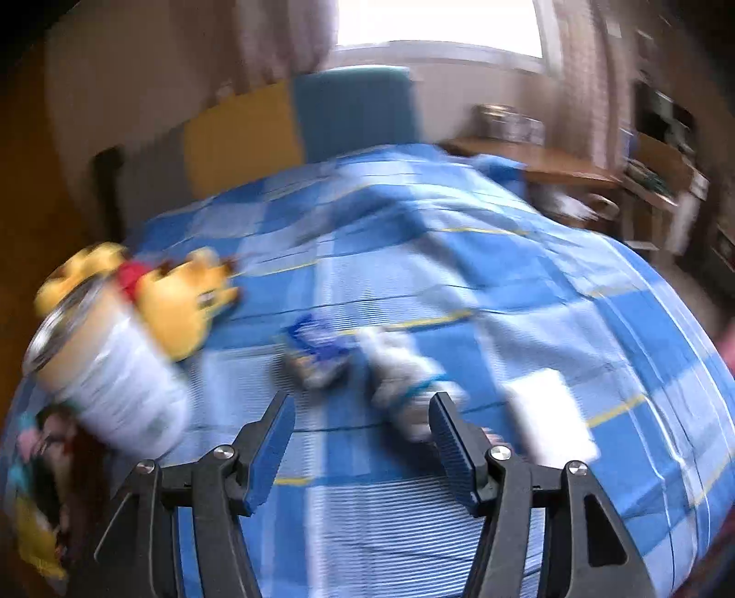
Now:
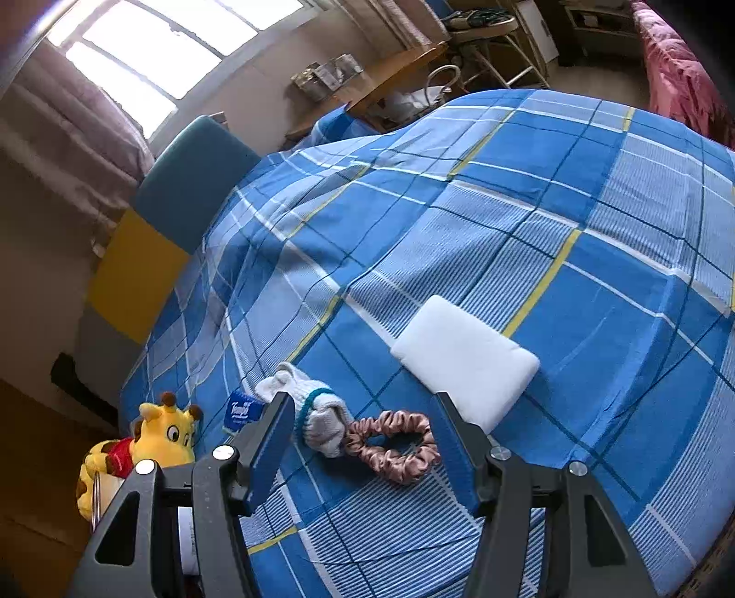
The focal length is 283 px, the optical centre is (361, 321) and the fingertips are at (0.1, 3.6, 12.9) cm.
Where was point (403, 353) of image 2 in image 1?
[515, 393]
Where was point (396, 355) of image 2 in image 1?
[505, 391]
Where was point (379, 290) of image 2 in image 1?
[509, 333]
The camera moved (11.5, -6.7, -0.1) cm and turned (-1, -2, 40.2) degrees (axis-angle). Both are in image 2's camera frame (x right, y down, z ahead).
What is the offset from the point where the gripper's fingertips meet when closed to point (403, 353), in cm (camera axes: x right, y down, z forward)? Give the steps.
In image 1: (515, 393)
Lens distortion: too large to triangulate
Depth ≈ 20.2 cm
Right of the camera = (x - centre x) × depth / focal length = (403 - 361) × 20.2 / 283 = 3.0 cm
Down from the camera = (y - centre y) × depth / focal length = (353 - 321) × 20.2 / 283 = 2.3 cm
From the fingertips = (right, down, depth) - fingertips = (3.0, 2.3, 20.2) - (0.1, 3.6, 12.9) = (2.9, -1.3, 7.3) cm
Between the fingers? no
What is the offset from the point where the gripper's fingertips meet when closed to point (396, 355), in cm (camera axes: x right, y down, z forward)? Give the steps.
In image 1: (505, 391)
Lens distortion: too large to triangulate
Depth ≈ 20.7 cm
Right of the camera = (x - centre x) × depth / focal length = (396 - 361) × 20.7 / 283 = 2.6 cm
Down from the camera = (y - centre y) × depth / focal length = (355 - 321) × 20.7 / 283 = 2.5 cm
From the fingertips = (right, down, depth) - fingertips = (2.6, 2.5, 20.7) - (0.1, 3.6, 12.9) = (2.5, -1.1, 7.8) cm
Between the fingers? no
